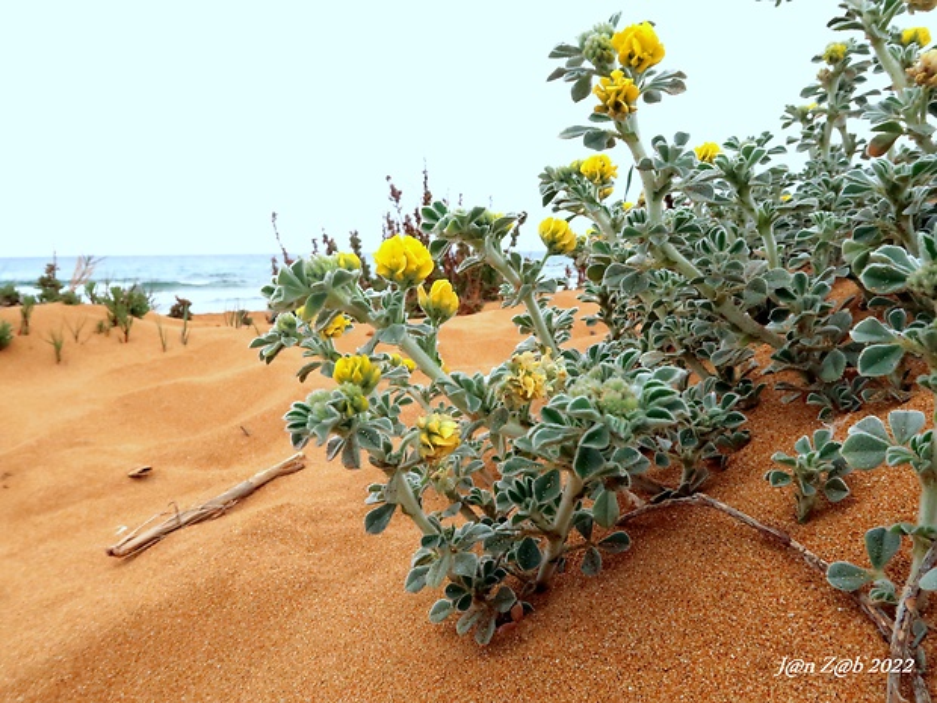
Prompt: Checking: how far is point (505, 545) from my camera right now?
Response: 20.5 cm

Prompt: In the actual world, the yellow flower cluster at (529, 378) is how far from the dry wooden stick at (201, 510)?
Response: 21.9 cm

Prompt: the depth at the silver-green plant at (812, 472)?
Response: 20.0 cm

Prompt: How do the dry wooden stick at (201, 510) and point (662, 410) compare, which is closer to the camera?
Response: Point (662, 410)

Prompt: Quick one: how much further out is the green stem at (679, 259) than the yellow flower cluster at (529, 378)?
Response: 4.7 cm

